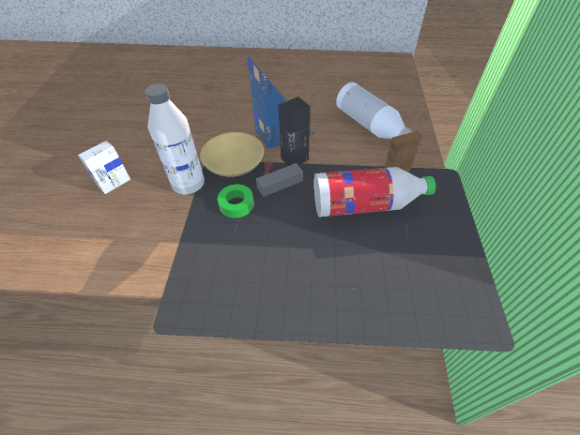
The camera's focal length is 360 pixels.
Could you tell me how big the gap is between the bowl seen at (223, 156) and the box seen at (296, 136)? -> 3.0 centimetres
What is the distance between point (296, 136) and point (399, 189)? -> 19.4 centimetres
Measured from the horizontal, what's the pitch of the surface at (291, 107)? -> 1 degree
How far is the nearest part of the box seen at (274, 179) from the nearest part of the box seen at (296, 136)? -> 1.3 centimetres
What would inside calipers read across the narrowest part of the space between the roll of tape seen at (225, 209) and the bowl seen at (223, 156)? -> 1.7 centimetres
